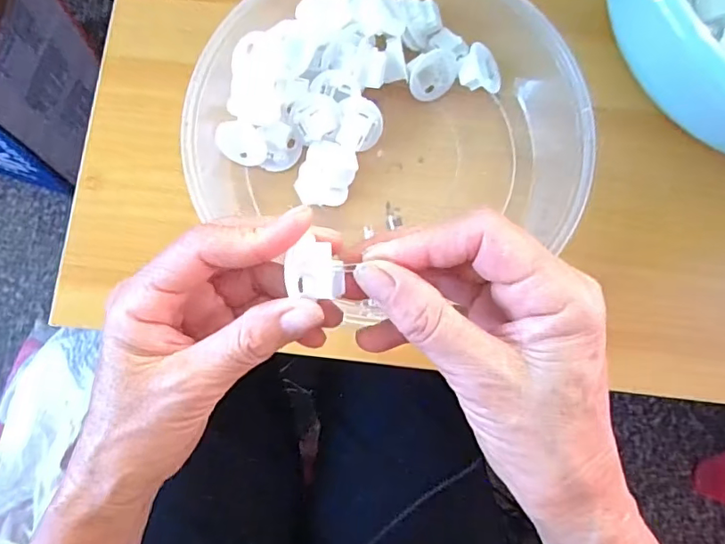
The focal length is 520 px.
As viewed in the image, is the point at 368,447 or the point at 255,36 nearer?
the point at 255,36

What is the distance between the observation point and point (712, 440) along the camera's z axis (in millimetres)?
881

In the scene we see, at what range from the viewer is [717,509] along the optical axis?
86.3cm

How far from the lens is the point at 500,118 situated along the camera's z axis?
1.149 feet

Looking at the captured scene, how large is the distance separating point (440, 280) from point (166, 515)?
308 mm

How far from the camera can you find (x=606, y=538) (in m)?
0.198

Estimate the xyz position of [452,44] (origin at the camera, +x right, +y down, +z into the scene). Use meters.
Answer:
(0.056, -0.144, 0.337)

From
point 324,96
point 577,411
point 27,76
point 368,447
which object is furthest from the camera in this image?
point 27,76

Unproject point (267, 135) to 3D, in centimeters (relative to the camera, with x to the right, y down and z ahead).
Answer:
(-5.8, -8.3, 31.6)

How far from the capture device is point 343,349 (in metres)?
0.231

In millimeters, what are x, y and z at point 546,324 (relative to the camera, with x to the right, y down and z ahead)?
(64, 18, 190)

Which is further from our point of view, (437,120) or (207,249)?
(437,120)

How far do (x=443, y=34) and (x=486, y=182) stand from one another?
0.323 ft

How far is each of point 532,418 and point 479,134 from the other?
0.703ft

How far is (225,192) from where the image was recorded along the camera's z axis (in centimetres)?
32.3

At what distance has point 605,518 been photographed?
0.646ft

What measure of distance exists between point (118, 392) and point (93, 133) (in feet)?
0.666

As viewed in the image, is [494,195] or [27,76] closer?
[494,195]

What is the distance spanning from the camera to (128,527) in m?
0.230

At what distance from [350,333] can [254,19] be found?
0.201m

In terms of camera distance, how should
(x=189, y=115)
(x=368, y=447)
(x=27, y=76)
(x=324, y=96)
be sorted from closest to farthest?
(x=189, y=115), (x=324, y=96), (x=368, y=447), (x=27, y=76)

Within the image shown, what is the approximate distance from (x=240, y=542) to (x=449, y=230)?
0.337 meters

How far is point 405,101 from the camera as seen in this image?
347mm
